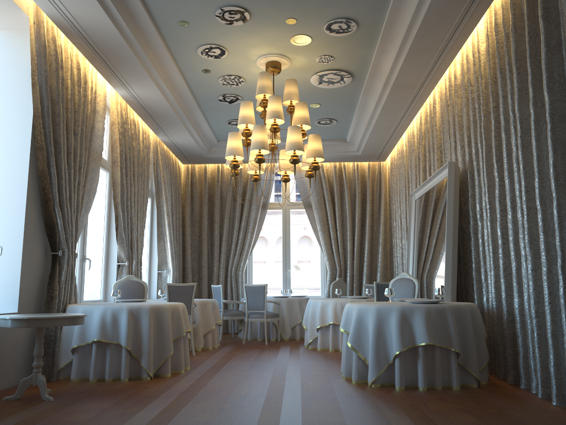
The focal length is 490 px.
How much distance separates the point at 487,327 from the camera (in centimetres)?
585

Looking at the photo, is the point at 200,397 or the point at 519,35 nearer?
the point at 200,397

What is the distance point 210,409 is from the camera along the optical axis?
4.12 meters

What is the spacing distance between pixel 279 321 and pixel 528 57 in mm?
6513

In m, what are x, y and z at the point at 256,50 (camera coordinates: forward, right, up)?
(6.91, -0.37, 2.28)

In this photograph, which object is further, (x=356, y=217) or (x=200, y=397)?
(x=356, y=217)

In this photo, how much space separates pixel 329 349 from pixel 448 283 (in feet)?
8.77

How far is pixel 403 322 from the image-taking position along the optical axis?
5.01m

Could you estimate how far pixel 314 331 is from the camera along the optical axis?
27.4 feet

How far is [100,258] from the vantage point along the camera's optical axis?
820cm

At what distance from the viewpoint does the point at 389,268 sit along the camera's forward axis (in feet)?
38.5

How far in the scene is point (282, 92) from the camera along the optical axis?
8.38 meters

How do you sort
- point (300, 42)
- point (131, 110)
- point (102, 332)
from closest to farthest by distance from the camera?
point (102, 332) → point (300, 42) → point (131, 110)

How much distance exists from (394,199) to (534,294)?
6.76 m

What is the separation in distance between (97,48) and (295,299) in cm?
599

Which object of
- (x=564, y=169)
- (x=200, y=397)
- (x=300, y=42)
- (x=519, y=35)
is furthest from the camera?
(x=300, y=42)

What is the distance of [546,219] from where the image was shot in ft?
14.4

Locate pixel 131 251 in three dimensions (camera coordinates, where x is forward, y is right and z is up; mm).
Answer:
(8345, -2574, -663)

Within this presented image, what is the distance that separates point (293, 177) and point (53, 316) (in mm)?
14890

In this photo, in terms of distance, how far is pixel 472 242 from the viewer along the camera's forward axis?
20.5ft

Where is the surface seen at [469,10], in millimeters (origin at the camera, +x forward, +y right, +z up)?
(5474, 2083, 2256)

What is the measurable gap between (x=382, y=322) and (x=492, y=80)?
9.91 feet
